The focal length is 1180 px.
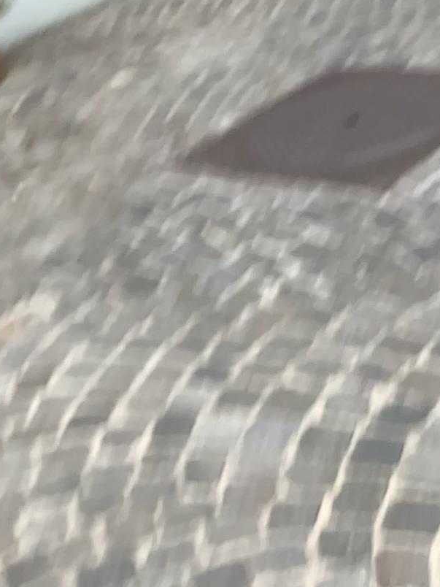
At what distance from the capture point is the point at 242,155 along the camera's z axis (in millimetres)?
3556

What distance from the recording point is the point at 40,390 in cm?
257

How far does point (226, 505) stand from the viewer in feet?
6.73

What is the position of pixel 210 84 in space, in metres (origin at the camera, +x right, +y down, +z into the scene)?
(-0.04, -0.78, 4.35)

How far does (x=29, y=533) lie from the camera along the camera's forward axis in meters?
2.11

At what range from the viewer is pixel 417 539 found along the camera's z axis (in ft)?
6.14

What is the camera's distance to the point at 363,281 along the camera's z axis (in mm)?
2646

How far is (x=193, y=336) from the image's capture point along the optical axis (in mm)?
2629

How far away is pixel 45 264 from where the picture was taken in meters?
3.20

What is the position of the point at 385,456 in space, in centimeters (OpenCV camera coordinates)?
(28, 27, 207)

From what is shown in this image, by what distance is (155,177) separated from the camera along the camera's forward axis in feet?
11.8
